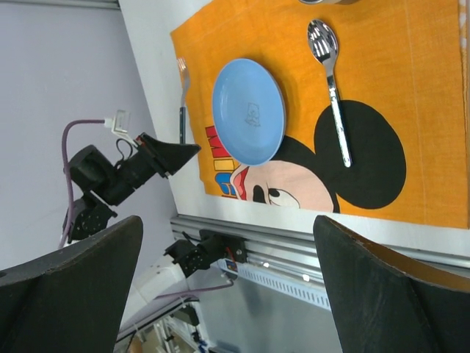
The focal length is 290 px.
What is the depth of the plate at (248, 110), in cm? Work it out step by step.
Physical size ≈ 19.5 cm
Edge pixels: (248, 59), (248, 165)
Size in pixels = 165 - 59 = 106 px
Depth = focal length × physical size / size in pixels = 290 × 19.5 / 106 = 53.3 cm
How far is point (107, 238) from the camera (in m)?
0.11
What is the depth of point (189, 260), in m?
0.68
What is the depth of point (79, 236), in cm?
51.6
